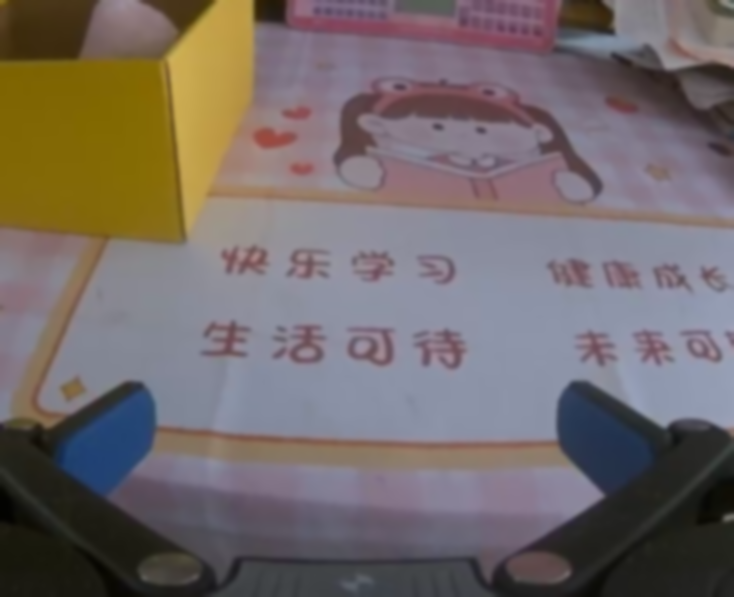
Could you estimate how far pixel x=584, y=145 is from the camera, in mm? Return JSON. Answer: {"answer_mm": 505}
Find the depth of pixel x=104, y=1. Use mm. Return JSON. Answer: {"answer_mm": 421}
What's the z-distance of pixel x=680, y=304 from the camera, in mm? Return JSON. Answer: {"answer_mm": 360}
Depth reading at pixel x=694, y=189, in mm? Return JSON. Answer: {"answer_mm": 469}
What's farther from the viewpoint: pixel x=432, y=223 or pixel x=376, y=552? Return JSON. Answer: {"answer": "pixel x=432, y=223"}
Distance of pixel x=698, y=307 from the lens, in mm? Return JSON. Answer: {"answer_mm": 360}
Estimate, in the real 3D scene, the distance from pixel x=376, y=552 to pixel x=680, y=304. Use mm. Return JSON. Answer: {"answer_mm": 247}
